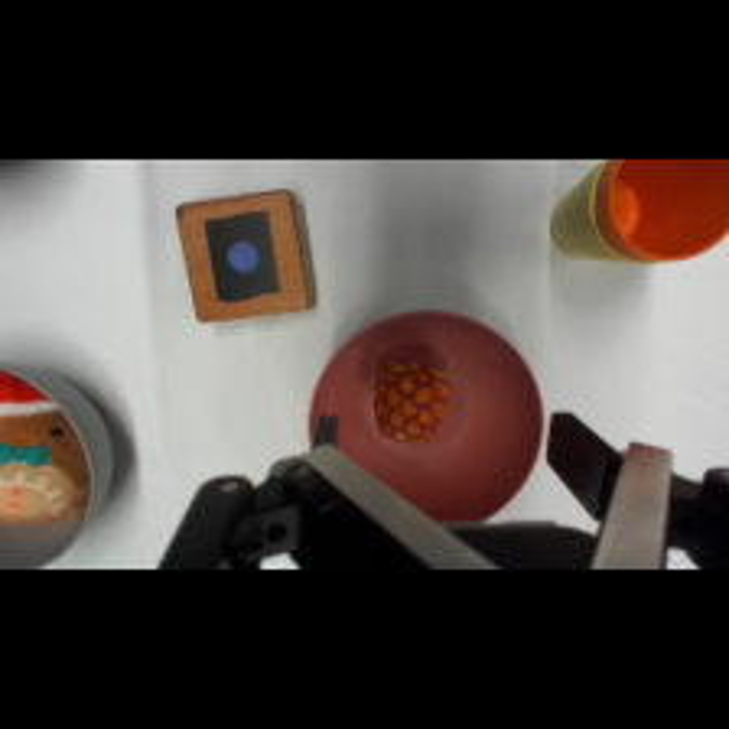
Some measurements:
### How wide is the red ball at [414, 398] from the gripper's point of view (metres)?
Approx. 0.061 metres

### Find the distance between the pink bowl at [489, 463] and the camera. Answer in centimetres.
Approx. 33.1 centimetres

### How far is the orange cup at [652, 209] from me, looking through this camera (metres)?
Approx. 0.289 metres

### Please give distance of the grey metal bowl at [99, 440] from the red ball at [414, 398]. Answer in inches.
Approx. 10.2 inches

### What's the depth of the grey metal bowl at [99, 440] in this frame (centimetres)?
Approx. 31.7 centimetres

